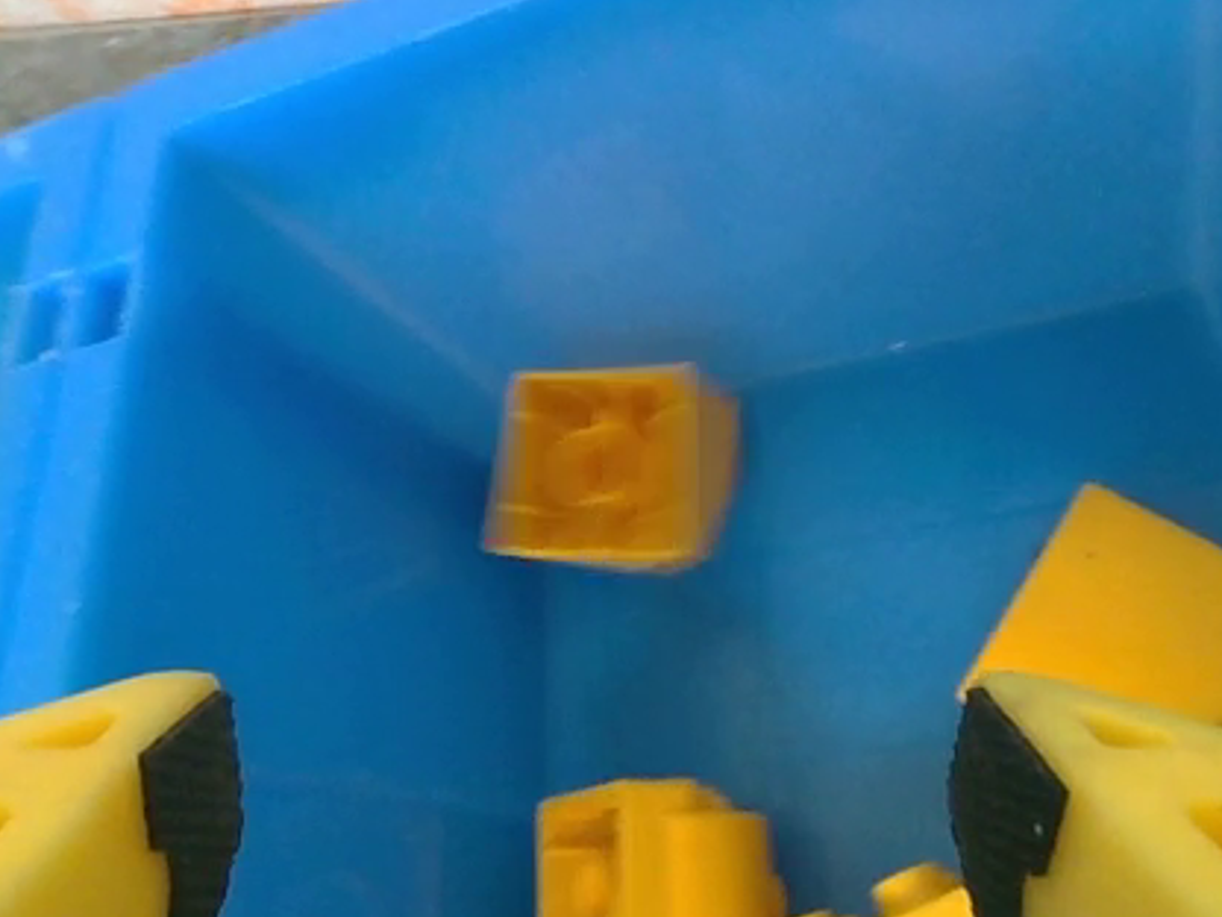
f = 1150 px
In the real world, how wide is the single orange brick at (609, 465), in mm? 43
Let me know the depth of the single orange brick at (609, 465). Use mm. 205
